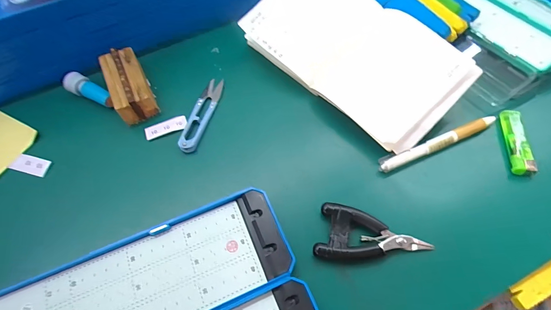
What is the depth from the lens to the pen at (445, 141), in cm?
31.9
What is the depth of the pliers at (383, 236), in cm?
27.2
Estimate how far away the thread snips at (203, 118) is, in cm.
35.5
